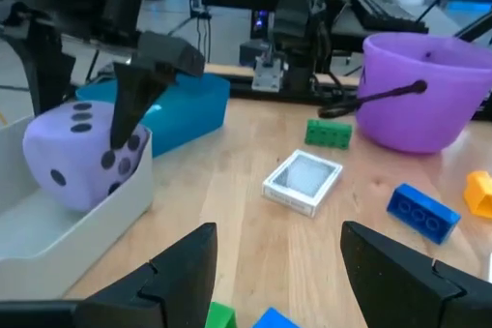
Pick the one closer to the gripper's fingertips: the orange block at x=489, y=196 or the purple die? -> purple die
Can you tell me whether moving the gripper 300 millimeters forward would leave its fingertips short of the blue block at x=422, y=213? (yes/no) -> no
Can you tell me if the purple die is right or left of the blue block at x=422, y=213 in this shot? -> left
